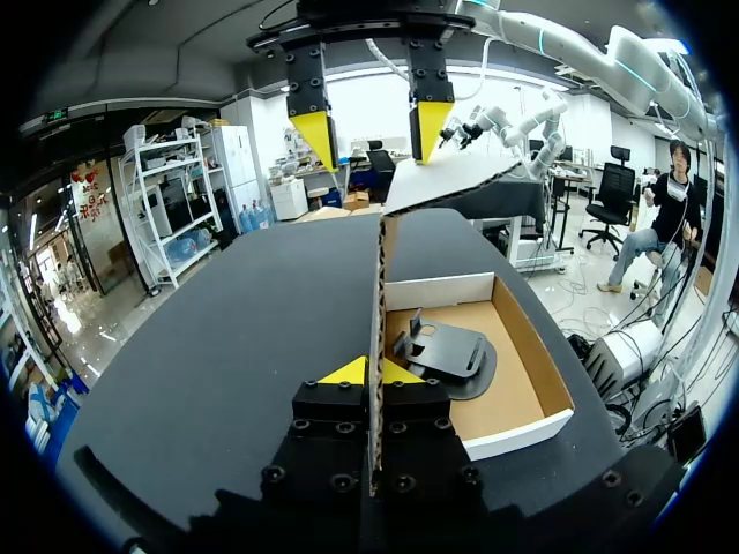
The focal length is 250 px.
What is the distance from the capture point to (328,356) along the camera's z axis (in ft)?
0.790

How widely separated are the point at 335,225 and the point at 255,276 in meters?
0.277

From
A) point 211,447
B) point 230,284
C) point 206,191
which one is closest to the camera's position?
point 211,447

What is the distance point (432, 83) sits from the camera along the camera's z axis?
9.9 centimetres

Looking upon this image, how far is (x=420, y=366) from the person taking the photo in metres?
0.200

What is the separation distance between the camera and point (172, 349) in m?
0.257

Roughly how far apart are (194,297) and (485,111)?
1.508 m

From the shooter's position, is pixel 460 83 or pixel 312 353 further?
pixel 460 83

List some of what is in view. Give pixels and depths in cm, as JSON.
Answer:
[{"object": "stand", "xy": [445, 350], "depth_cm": 20.6}]

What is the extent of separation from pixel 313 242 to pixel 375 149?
349.7 centimetres

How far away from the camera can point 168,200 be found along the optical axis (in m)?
2.131

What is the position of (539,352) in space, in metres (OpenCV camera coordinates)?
(0.145, 0.071, 0.166)

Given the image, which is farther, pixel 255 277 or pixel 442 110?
pixel 255 277

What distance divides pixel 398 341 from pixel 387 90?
5.007 m

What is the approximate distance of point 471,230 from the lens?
1.623ft

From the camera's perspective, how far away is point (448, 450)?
0.055m

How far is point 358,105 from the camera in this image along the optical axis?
12.988ft

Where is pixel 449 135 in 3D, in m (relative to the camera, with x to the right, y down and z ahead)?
(0.644, -1.118, 1.723)
